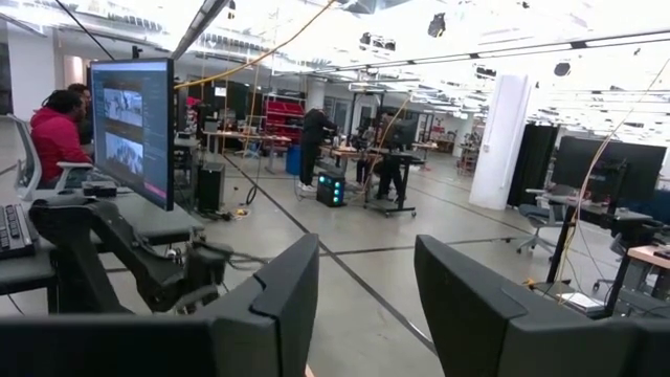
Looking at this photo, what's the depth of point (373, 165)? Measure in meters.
5.428 m
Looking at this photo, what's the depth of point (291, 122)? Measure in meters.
6.171 m
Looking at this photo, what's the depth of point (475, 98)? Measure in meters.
6.207 m
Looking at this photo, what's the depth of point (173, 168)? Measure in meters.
0.961 m
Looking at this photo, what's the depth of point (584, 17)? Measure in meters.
3.951 m
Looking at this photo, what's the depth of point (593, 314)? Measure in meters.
2.877 m
